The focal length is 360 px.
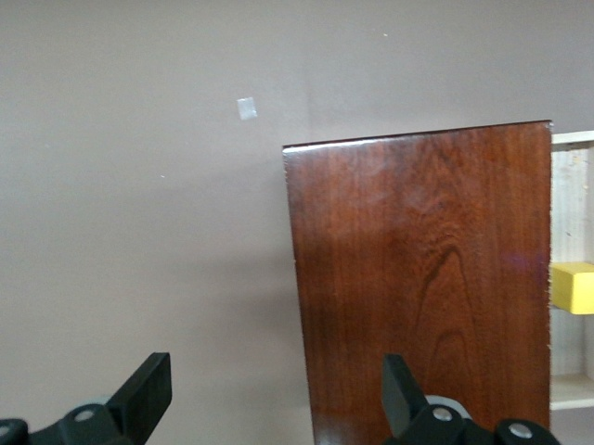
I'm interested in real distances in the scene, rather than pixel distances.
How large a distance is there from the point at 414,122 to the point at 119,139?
1.470ft

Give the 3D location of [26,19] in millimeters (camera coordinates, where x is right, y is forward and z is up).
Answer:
(-396, 519, 301)

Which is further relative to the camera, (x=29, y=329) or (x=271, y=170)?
(x=29, y=329)

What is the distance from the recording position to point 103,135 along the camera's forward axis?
0.545 metres

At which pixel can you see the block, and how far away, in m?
[573,287], 0.421 m

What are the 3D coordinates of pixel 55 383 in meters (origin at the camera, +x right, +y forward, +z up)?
(-0.419, 0.610, -0.269)

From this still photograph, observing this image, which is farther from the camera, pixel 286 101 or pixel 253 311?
pixel 253 311

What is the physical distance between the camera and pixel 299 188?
1.139ft

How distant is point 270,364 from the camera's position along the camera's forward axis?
1.971 ft

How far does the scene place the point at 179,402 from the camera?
0.613 metres

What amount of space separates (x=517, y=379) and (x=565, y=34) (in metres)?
0.485

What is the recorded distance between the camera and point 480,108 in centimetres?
53.3

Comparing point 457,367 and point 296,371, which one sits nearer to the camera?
point 457,367

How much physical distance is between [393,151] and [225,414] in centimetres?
52.9

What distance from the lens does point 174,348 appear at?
1.961ft

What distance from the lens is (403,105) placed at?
0.534 m

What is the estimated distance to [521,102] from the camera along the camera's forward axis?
53.1 cm

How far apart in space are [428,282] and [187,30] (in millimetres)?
478
